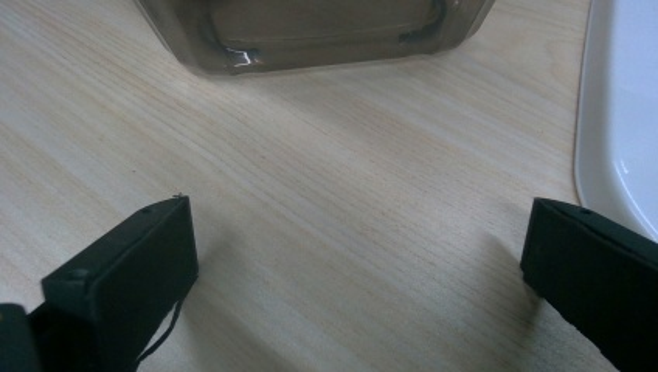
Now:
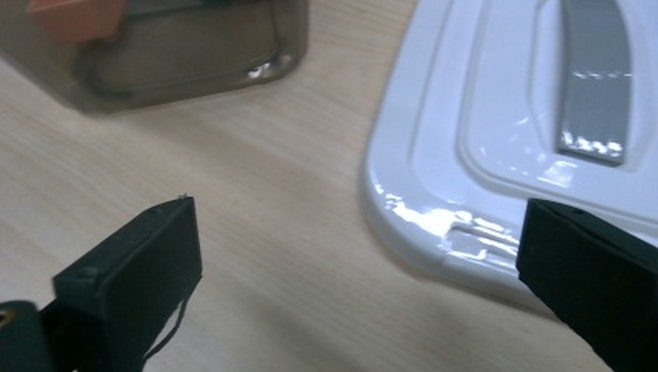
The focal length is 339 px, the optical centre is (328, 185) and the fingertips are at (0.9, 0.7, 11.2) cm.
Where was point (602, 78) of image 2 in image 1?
out of view
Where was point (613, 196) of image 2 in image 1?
out of view
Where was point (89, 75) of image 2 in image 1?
[200, 24]
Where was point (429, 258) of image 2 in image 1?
out of view
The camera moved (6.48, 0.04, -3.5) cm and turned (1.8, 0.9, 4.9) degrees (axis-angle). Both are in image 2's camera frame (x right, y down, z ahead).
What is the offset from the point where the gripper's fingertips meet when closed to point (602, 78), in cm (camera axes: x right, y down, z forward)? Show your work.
Same point in image 1: out of view, so can't triangulate
Depth ~ 14.9 cm
Right of the camera ~ 12.2 cm
Down from the camera ~ -4.8 cm
Offset = (right, down, depth) - fingertips = (12.2, -4.8, 14.9) - (0.9, 0.7, 11.2) = (11.3, -5.5, 3.7) cm
Between the fingers? no
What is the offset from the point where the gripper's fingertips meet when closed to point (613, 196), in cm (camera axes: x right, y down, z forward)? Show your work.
Same point in image 1: out of view, so can't triangulate
Depth ~ 12.7 cm
Right of the camera = (x - centre x) * depth / focal length = (613 - 328) * 12.7 / 339 = 10.7 cm
Down from the camera = (y - centre y) * depth / focal length = (196 - 185) * 12.7 / 339 = 0.4 cm
Offset = (right, down, depth) - fingertips = (10.7, 0.4, 12.7) - (0.9, 0.7, 11.2) = (9.8, -0.3, 1.5) cm
Between the fingers? no
